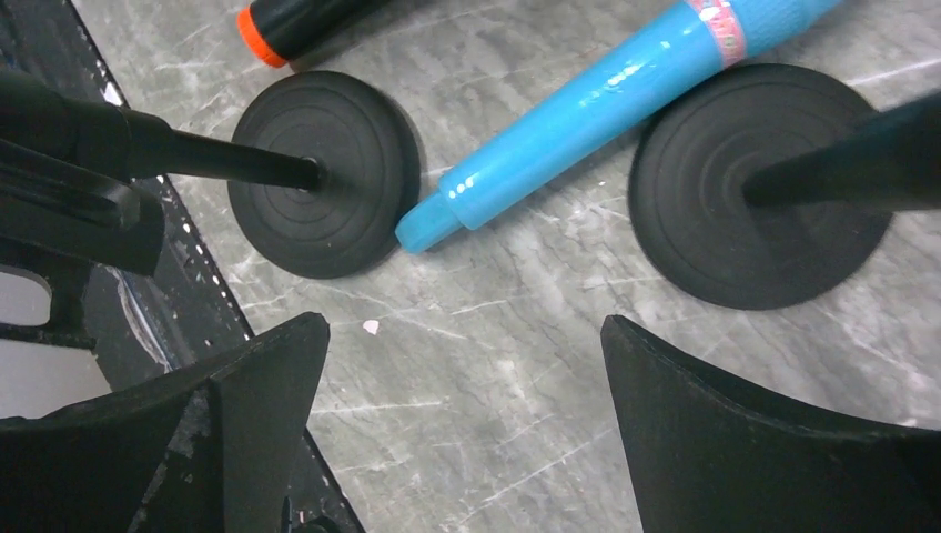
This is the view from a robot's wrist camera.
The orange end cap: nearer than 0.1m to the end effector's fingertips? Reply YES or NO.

NO

